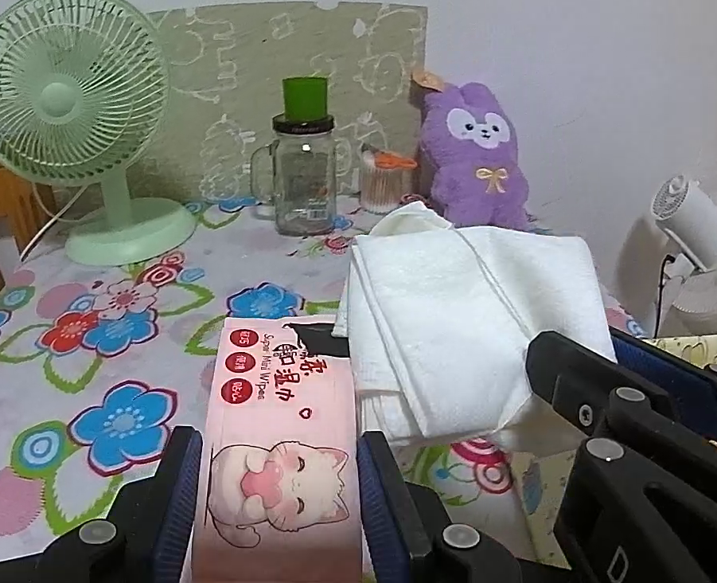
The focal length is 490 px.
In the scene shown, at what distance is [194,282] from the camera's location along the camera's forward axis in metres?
0.489

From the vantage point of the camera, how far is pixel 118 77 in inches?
15.12

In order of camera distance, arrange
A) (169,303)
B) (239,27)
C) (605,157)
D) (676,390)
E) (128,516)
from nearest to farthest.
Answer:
(128,516), (676,390), (169,303), (239,27), (605,157)

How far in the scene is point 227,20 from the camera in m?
0.562

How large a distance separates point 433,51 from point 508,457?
1.814 ft

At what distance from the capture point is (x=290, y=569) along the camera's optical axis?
0.097m

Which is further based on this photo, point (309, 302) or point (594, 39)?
point (594, 39)

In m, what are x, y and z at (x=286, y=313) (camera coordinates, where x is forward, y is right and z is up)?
(0.448, -0.066, -0.020)

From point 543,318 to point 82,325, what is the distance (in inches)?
16.60

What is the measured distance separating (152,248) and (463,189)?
1.261 feet

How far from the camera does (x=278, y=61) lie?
60.6 centimetres

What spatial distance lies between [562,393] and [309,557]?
7.2 cm

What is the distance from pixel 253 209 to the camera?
0.660 m

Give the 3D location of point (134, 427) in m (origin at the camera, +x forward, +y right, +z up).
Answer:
(0.317, -0.159, -0.098)

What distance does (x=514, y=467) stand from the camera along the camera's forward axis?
0.952ft

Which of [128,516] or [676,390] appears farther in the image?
[676,390]

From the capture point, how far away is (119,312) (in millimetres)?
438

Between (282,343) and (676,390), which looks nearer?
(676,390)

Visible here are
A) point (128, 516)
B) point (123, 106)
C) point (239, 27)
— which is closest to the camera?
point (128, 516)

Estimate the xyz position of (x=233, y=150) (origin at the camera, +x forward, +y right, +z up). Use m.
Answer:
(0.658, -0.172, 0.201)

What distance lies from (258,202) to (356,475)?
1.974 ft

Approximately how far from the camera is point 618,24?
2.081ft
